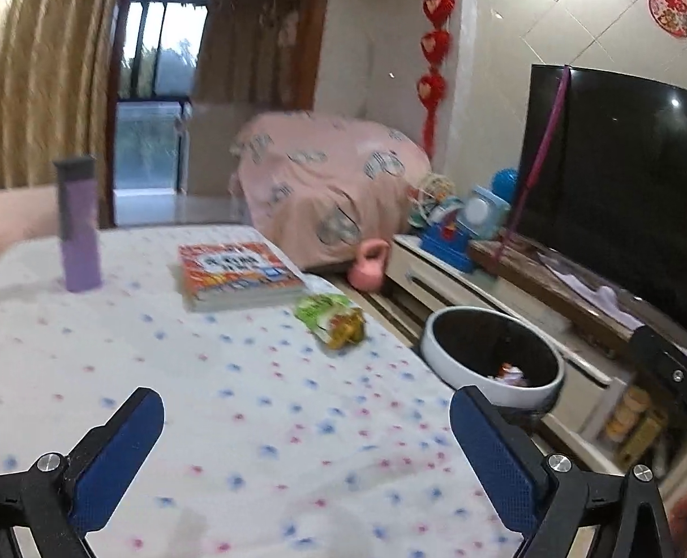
camera to the spot at pixel [252, 51] distance pls
(a) 1029 mm
(b) 604 mm
(c) 2984 mm
(d) 1752 mm
=> (c) 2984 mm
Is it the case that the spot at pixel [539, 375] is closer to the camera than the spot at pixel [367, 291]?
(a) No
(b) Yes
=> (b) Yes
Depth-wise, which is further back, the spot at pixel [132, 299] or the spot at pixel [372, 515]?
(a) the spot at pixel [372, 515]
(b) the spot at pixel [132, 299]
=> (b) the spot at pixel [132, 299]
what depth is the spot at pixel [267, 415] at
(a) 293 mm
(b) 209 mm
=> (a) 293 mm
camera to the spot at pixel [209, 123] distance pls
(a) 3161 mm
(b) 1619 mm
=> (a) 3161 mm
Estimate how far the spot at pixel [267, 415] lies from the spot at pixel [209, 123] in the physical scene.
(a) 3592 mm
(b) 6257 mm
(c) 10897 mm
=> (a) 3592 mm
Estimate the true distance between the spot at pixel [372, 515] and the spot at pixel [252, 51].
(a) 17247 mm
(b) 3877 mm
(c) 8177 mm
=> (b) 3877 mm
